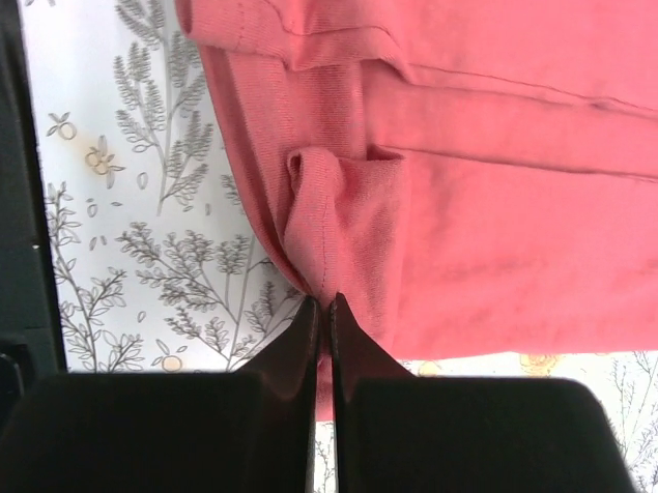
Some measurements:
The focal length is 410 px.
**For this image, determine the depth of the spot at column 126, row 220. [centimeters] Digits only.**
16.5

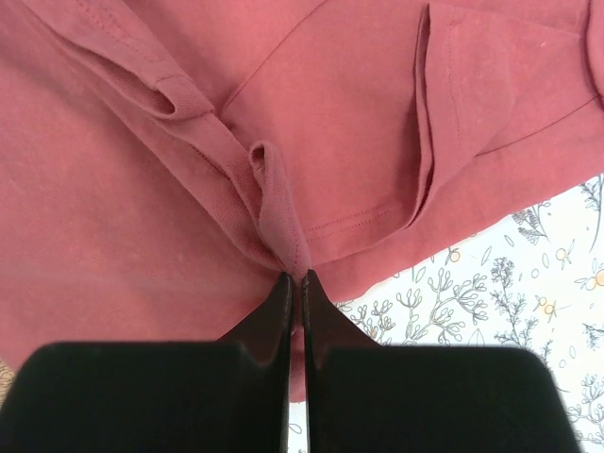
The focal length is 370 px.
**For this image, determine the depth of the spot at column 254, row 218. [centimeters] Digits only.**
14.3

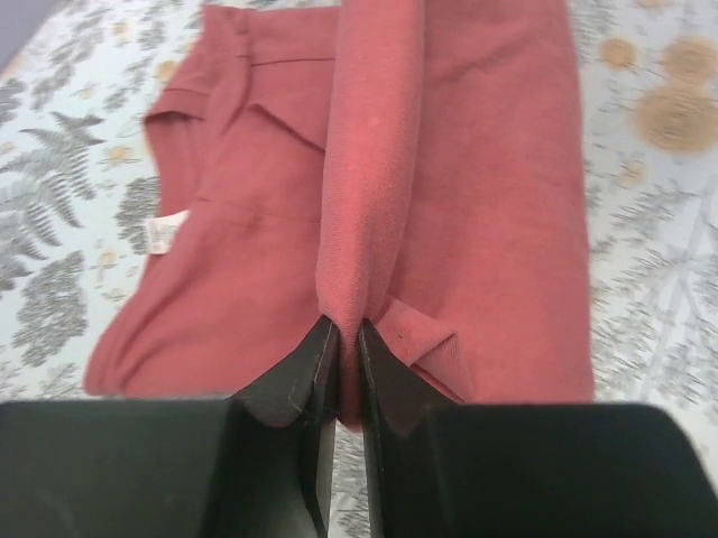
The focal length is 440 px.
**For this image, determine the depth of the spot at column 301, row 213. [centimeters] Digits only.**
25.4

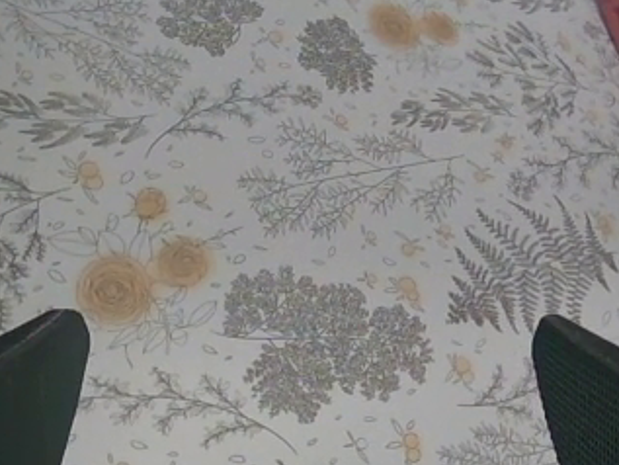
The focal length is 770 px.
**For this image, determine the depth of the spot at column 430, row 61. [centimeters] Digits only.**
56.0

